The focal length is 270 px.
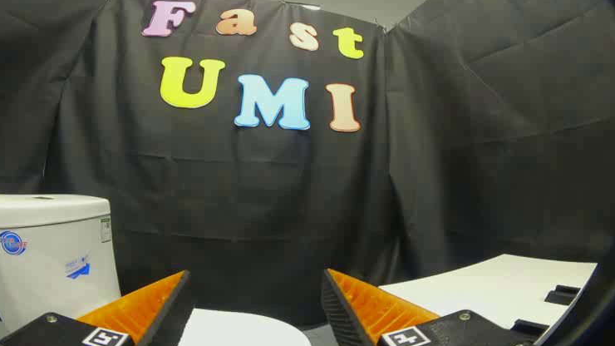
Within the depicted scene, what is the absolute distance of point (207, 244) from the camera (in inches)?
42.14

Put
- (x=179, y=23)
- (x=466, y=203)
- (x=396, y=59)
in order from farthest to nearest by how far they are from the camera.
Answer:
(x=396, y=59) → (x=179, y=23) → (x=466, y=203)

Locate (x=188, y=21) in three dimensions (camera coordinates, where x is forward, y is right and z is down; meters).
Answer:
(1.246, -0.666, -1.024)

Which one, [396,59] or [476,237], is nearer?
[476,237]

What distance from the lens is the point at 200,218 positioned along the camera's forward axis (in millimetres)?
1082

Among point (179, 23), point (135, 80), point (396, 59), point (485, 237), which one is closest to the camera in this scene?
point (485, 237)

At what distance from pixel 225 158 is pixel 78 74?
0.956 metres

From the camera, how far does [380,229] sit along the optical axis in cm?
127.4

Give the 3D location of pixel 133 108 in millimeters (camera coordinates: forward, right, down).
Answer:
(1040, -798, -341)

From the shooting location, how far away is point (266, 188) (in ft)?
3.915

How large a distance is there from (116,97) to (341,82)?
1.197 metres

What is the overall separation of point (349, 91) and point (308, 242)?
0.946 m

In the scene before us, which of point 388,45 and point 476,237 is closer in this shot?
point 476,237

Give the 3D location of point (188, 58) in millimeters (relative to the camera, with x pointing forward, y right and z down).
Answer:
(1192, -600, -681)

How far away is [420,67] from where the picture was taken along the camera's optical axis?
128.6 cm

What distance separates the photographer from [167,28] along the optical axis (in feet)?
3.877

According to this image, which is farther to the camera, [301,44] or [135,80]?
[301,44]

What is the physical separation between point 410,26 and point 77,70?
1991mm

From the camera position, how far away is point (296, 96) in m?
1.337

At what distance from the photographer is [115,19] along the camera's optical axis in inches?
40.79

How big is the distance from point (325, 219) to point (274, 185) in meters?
0.300

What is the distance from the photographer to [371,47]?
1.608m

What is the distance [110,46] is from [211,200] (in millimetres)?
1116
